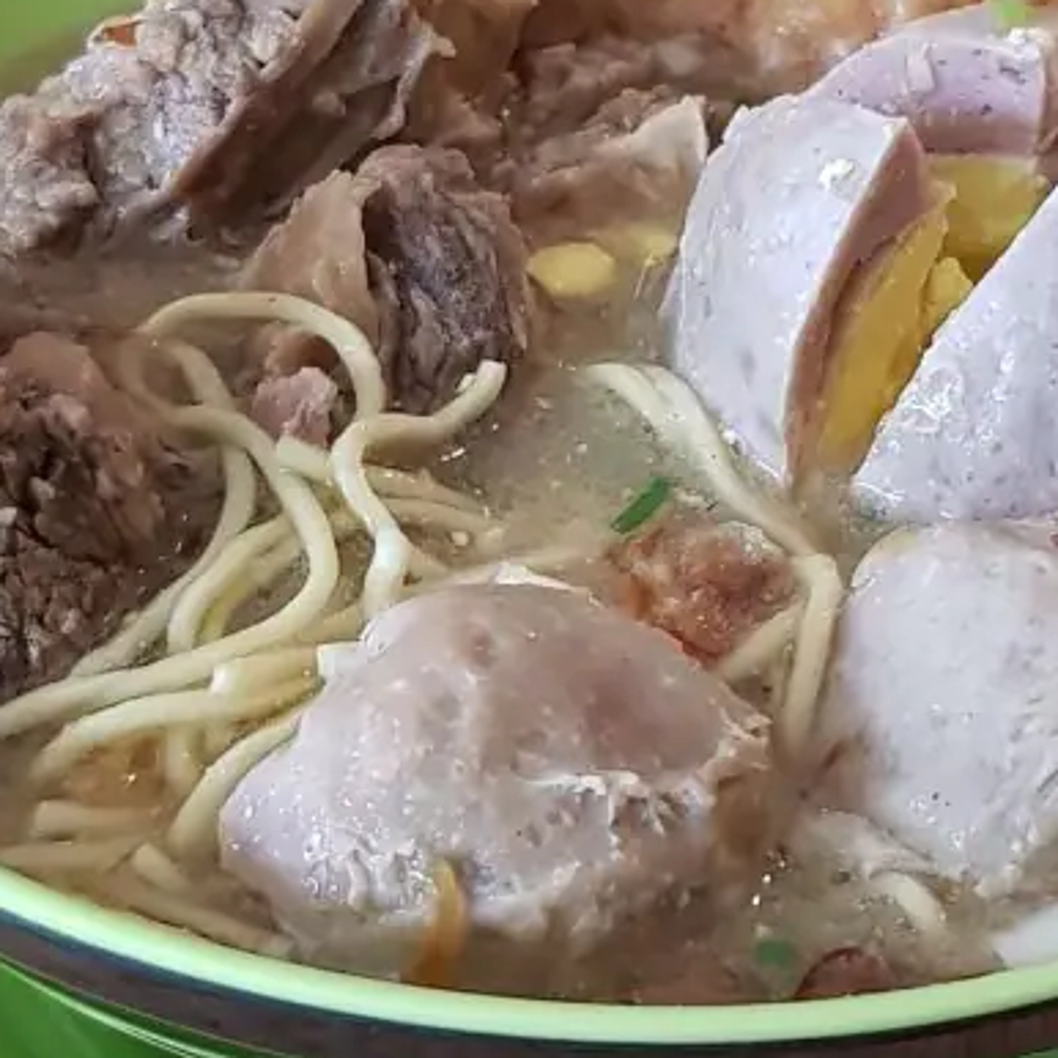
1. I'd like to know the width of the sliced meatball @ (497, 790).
The width across the sliced meatball @ (497, 790) works out to 2.1 inches.
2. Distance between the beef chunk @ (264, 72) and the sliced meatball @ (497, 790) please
From the beef chunk @ (264, 72) to the sliced meatball @ (497, 790) it is 4.8 inches.
